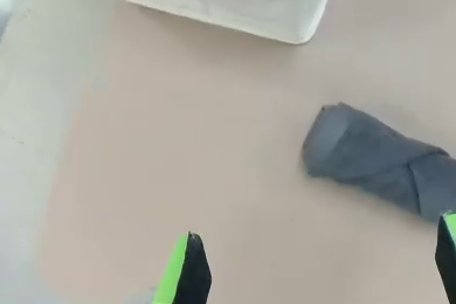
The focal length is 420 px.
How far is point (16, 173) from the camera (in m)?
1.43
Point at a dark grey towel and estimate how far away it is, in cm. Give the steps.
Pixel: (350, 147)
Edge pixels: (384, 197), (409, 138)
Size in pixels = sqrt((409 - 384)^2 + (197 - 138)^2) = 64 px
Physical size: about 6.8 cm
Depth = focal length * physical size / size in pixels = 420 * 6.8 / 64 = 44.6 cm
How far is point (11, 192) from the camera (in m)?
1.42
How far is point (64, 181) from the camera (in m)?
0.52
